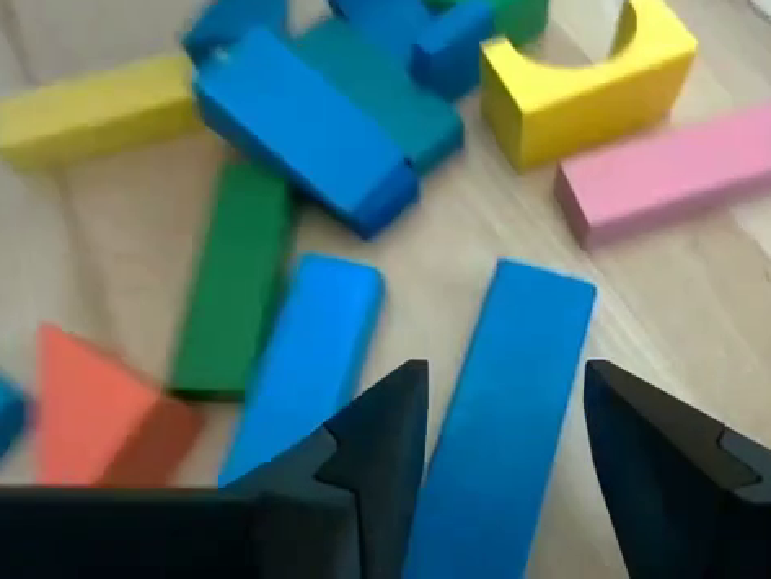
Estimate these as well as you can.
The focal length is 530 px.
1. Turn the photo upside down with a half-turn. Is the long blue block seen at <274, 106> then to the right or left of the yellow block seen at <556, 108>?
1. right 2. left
1
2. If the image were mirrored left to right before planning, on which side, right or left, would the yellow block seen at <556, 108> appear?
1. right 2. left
2
